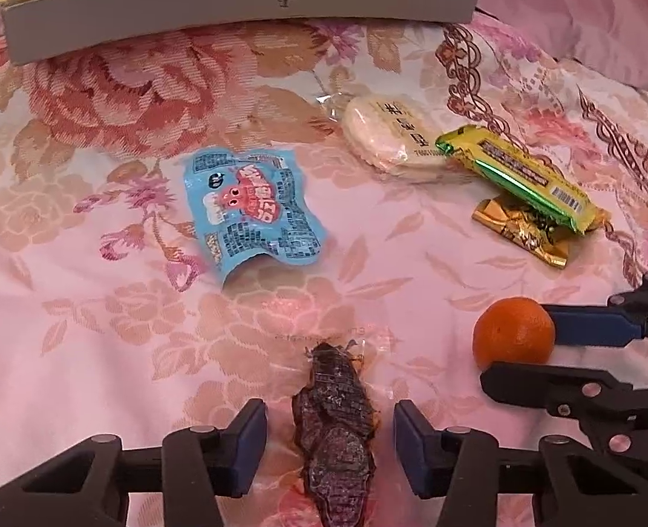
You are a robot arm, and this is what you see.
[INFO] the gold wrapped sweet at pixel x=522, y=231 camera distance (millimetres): 244
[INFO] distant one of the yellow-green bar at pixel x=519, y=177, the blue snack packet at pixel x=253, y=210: yellow-green bar
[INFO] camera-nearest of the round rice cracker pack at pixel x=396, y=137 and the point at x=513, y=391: point at x=513, y=391
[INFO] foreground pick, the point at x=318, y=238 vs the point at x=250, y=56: point at x=318, y=238
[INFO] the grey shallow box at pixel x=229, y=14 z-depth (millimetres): 233
